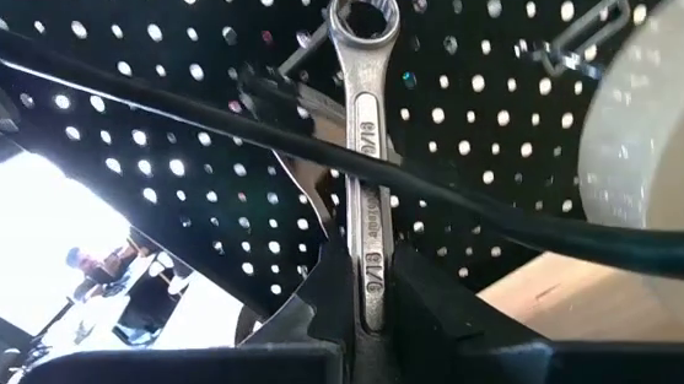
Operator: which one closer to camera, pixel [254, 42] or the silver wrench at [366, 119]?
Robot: the silver wrench at [366, 119]
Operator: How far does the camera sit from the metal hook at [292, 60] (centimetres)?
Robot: 19.4 centimetres
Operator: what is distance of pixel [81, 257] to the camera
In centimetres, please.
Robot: 265.1 centimetres
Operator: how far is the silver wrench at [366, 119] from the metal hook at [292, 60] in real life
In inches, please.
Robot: 4.0 inches
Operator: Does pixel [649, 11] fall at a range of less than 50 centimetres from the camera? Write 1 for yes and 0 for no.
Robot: 1
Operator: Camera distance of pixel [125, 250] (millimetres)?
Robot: 2473 millimetres
